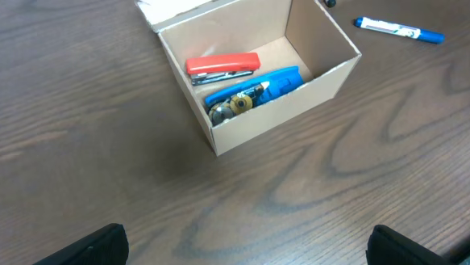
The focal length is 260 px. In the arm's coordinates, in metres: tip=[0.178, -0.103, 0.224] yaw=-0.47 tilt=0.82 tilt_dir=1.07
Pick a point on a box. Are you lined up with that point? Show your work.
Box: pixel (287, 29)
Where the gripper would land, going straight down: (237, 242)
Gap right in the image ≈ 0.070 m
Gap up in the image ≈ 0.308 m
Image right, in the arm's axes = (cos(yaw), sin(yaw)) = (cos(-0.47), sin(-0.47)) = (0.892, -0.453)
Image up, in the arm's axes = (-sin(yaw), cos(yaw)) = (0.453, 0.892)
Move = gap right · image right + gap up · image up = 0.070 · (0.892, -0.453) + 0.308 · (0.453, 0.892) = (0.202, 0.243) m
New position = tip + move = (0.178, -0.103) + (0.202, 0.243) = (0.380, 0.140) m
Distance to move = √(0.202² + 0.243²) = 0.316 m
Lined up (within 0.02 m)? 0.316 ≥ 0.02, so no
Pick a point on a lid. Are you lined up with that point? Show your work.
Lid: pixel (165, 12)
Where the gripper would land, going straight down: (237, 242)
Gap right in the image ≈ -0.120 m
Gap up in the image ≈ 0.336 m
Image right, in the arm's axes = (cos(yaw), sin(yaw)) = (cos(-0.47), sin(-0.47)) = (0.892, -0.453)
Image up, in the arm's axes = (-sin(yaw), cos(yaw)) = (0.453, 0.892)
Move = gap right · image right + gap up · image up = -0.120 · (0.892, -0.453) + 0.336 · (0.453, 0.892) = (0.045, 0.354) m
New position = tip + move = (0.178, -0.103) + (0.045, 0.354) = (0.223, 0.251) m
Distance to move = √(0.045² + 0.354²) = 0.357 m
Lined up (within 0.02 m)? 0.357 ≥ 0.02, so no
